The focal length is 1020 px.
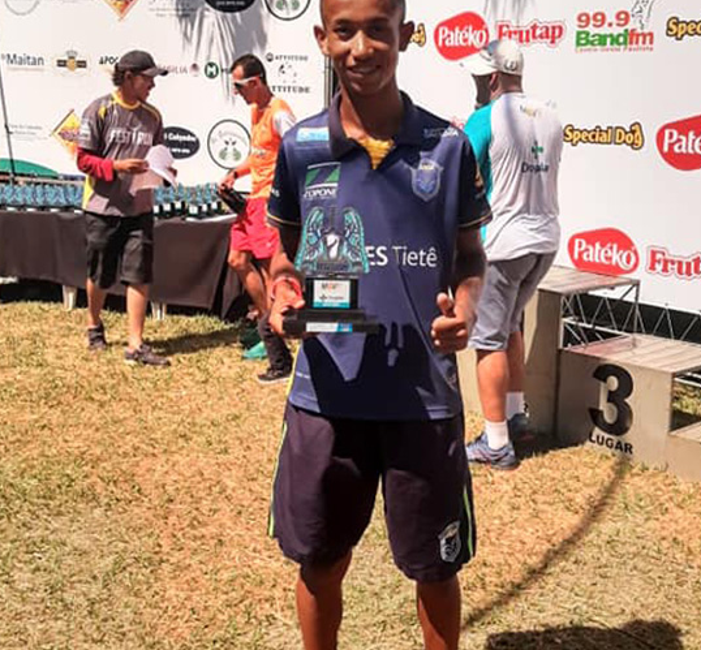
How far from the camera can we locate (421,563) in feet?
8.28

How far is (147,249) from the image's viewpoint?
7.19m

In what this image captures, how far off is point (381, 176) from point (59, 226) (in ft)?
21.9

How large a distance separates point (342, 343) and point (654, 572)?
2.15m

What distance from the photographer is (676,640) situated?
11.3ft

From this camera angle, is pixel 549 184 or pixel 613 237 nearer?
pixel 549 184

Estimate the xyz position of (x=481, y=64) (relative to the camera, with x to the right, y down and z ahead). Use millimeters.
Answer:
(631, -1253, 4937)

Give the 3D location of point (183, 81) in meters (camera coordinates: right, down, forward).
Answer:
(-1.70, -2.47, 10.52)

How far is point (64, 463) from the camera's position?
512 cm

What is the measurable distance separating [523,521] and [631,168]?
10.5 feet

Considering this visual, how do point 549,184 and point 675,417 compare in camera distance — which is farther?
point 675,417

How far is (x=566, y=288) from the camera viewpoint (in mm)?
5702

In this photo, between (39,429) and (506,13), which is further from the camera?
(506,13)

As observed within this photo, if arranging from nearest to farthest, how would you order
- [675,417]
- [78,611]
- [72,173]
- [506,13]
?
[78,611]
[675,417]
[506,13]
[72,173]

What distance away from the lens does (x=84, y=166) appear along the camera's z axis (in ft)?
22.3

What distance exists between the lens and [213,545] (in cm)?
421

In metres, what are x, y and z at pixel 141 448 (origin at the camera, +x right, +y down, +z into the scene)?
(-1.09, 0.65, 5.36)

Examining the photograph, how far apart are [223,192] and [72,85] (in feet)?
16.5

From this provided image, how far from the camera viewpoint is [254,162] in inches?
267

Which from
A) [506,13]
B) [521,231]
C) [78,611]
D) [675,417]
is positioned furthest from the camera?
[506,13]

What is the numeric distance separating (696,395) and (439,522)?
4435mm

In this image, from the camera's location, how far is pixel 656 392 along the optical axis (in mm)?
5097

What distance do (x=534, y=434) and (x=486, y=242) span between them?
1.25 m
